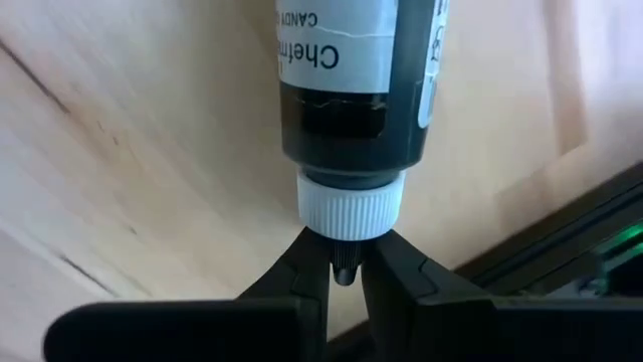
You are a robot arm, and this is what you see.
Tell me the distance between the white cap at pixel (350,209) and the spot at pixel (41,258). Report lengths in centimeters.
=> About 9.5 cm.
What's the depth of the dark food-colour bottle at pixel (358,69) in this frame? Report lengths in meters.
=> About 0.062 m.
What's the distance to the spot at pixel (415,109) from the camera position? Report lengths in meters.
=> About 0.068 m.
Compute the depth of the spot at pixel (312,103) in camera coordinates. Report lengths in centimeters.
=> About 6.8 cm.
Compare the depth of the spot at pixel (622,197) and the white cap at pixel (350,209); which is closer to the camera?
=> The white cap at pixel (350,209).
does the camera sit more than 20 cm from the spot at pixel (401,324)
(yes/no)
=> No.
